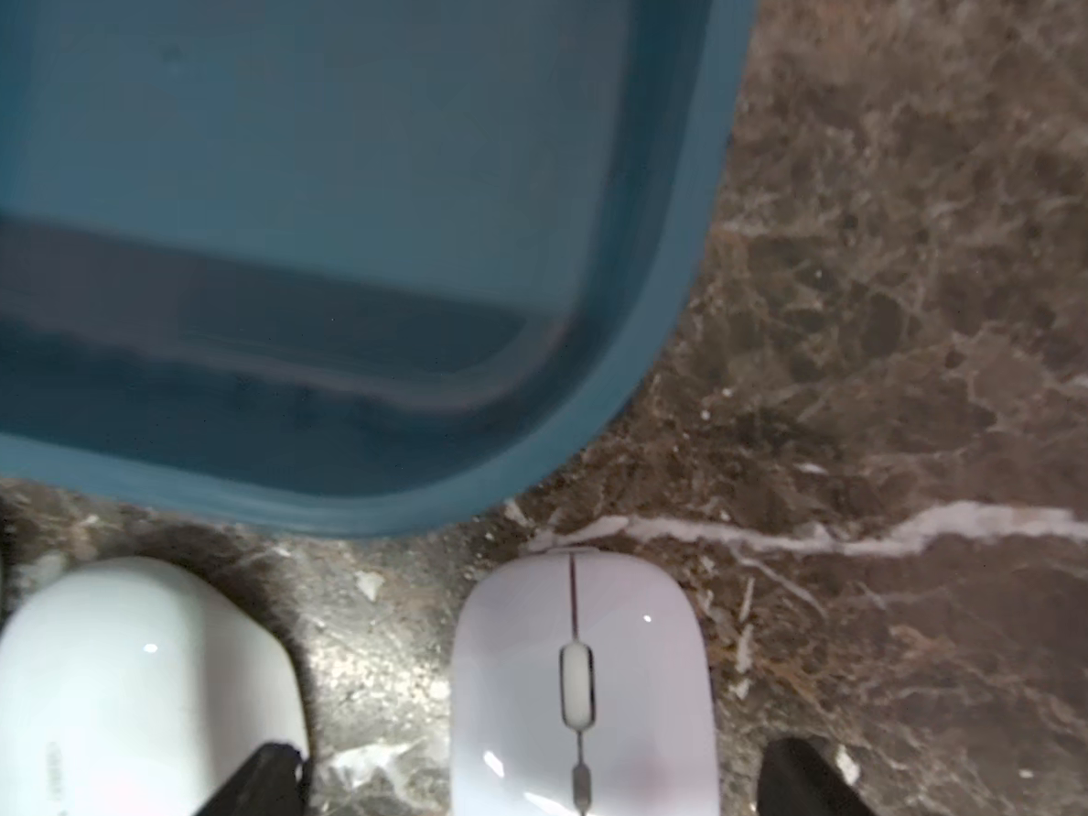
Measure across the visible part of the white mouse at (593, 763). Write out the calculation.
True span ~ 5.6 cm
Opposite edges: (451, 766), (715, 762)
Span in the image = sqrt((715 - 451)**2 + (766 - 762)**2) = 264 px
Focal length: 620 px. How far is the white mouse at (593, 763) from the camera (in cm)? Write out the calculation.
Depth = focal length * true span / span in the image = 620 * 5.6 / 264 = 13.2 cm
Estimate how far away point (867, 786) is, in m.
0.145
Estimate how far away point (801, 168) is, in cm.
14.2
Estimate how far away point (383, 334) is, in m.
0.147
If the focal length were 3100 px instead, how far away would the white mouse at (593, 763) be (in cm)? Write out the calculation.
Depth = focal length * true span / span in the image = 3100 * 5.6 / 264 = 65.8 cm
